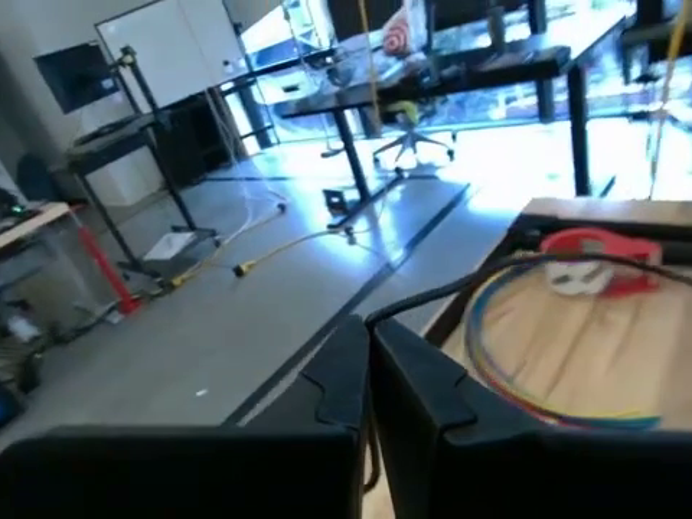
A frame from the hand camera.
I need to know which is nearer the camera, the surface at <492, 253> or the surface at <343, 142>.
surface at <492, 253>
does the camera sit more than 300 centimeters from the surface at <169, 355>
No
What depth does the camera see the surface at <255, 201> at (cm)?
405
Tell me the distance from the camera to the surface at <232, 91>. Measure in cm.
437
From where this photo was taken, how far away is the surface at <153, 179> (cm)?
432
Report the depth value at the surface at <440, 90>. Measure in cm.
207
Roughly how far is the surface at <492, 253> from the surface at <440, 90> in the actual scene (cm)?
153
